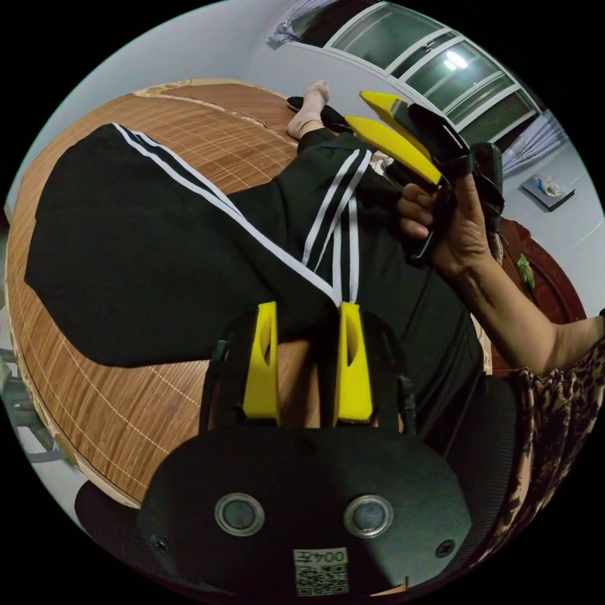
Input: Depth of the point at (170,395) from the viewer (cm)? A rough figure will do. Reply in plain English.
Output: The point at (170,395) lies at roughly 17 cm from the camera.
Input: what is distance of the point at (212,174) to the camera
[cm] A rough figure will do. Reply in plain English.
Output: Relative to the camera, the point at (212,174) sits at a depth of 29 cm.
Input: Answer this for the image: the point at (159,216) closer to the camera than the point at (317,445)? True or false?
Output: false
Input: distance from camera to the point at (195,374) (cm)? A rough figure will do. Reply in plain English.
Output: The distance between the lens and the point at (195,374) is 19 cm.
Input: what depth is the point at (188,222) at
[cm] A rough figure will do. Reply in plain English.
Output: The camera is separated from the point at (188,222) by 22 cm.
